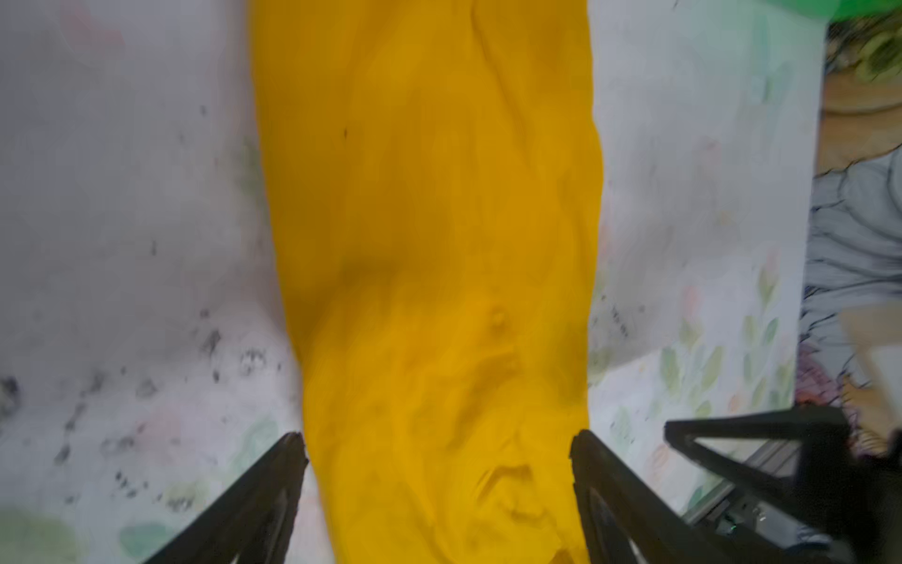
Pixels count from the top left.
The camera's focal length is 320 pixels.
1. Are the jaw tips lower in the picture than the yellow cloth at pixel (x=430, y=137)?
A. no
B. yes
B. yes
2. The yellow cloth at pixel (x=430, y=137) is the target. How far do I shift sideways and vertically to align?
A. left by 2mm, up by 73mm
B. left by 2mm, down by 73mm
A. left by 2mm, up by 73mm
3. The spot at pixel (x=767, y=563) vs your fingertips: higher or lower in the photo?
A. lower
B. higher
A. lower
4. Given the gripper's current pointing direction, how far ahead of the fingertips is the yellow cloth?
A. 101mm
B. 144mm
A. 101mm
